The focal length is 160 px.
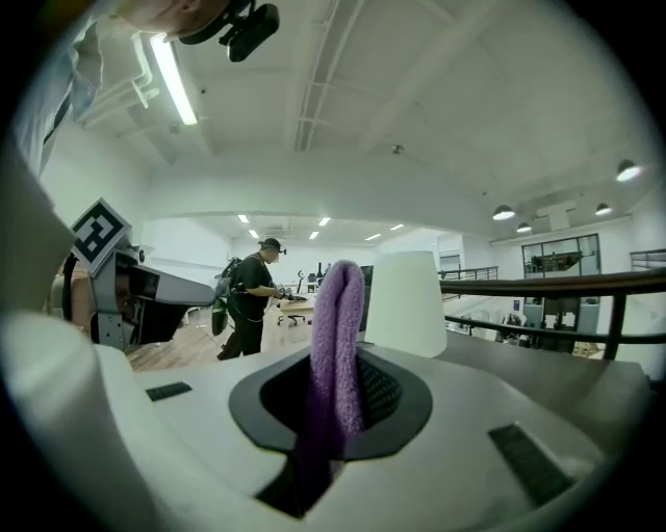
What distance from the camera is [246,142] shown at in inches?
89.21

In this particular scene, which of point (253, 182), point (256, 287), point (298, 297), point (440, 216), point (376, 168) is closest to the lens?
point (256, 287)

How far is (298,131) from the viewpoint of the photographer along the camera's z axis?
216.0 centimetres

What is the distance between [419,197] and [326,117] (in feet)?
9.086

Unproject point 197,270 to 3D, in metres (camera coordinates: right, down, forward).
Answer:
(-4.227, 0.298, 3.996)

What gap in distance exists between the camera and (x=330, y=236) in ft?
19.499

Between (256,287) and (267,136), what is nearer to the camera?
(256,287)

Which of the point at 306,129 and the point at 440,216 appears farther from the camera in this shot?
the point at 440,216

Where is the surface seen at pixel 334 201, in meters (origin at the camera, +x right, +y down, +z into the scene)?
(0.032, -1.150, 2.885)

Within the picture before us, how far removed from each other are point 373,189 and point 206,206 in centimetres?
319.5

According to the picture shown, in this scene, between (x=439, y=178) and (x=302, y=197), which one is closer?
(x=302, y=197)

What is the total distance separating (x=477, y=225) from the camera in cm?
424.9

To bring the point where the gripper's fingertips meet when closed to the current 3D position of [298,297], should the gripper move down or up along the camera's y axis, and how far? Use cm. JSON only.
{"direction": "down", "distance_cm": 43.6}

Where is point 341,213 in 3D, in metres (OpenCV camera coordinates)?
(0.172, -0.918, 2.940)

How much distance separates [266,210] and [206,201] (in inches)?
43.38

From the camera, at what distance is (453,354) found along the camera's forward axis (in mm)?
487

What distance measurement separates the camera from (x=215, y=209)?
2.225 metres

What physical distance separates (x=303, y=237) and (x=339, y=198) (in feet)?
10.891

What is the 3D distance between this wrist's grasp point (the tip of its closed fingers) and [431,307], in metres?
0.218

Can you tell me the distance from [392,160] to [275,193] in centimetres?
273.4

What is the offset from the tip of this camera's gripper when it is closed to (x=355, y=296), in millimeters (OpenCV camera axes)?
(21, -31, -10)

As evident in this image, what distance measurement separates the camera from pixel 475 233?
4.307 meters

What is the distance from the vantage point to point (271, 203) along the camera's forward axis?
2526 millimetres

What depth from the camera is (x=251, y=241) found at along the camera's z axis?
581.7cm

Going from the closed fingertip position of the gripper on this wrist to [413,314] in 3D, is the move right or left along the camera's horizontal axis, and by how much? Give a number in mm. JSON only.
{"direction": "right", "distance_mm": 142}

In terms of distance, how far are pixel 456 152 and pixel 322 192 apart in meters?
3.099

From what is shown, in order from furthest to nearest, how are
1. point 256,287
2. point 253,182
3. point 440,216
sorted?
point 440,216 > point 253,182 > point 256,287
